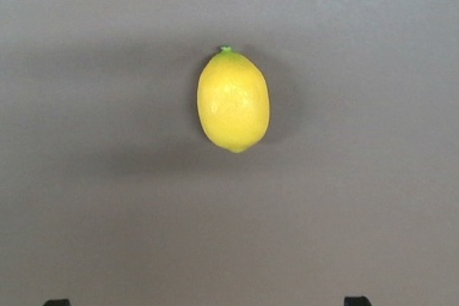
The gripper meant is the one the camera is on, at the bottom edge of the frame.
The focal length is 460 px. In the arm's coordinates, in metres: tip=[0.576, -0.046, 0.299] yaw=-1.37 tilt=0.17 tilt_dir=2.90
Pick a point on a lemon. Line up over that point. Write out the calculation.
Lemon: at (232, 98)
Spot straight below the gripper: (244, 132)
Gap right in the image ≈ -0.010 m
Gap up in the image ≈ 0.028 m
Image right, in the arm's axes = (cos(yaw), sin(yaw)) = (cos(-1.37), sin(-1.37)) = (0.199, -0.980)
Image up, in the arm's axes = (-sin(yaw), cos(yaw)) = (0.980, 0.199)
Move = gap right * image right + gap up * image up = -0.010 * (0.199, -0.980) + 0.028 * (0.980, 0.199) = (0.025, 0.015) m
Target = tip + move = (0.576, -0.046) + (0.025, 0.015) = (0.601, -0.031) m
Distance to move = sqrt(0.025^2 + 0.015^2) = 0.029 m
Already lined up (within 0.02 m)? 0.029 >= 0.02, so no
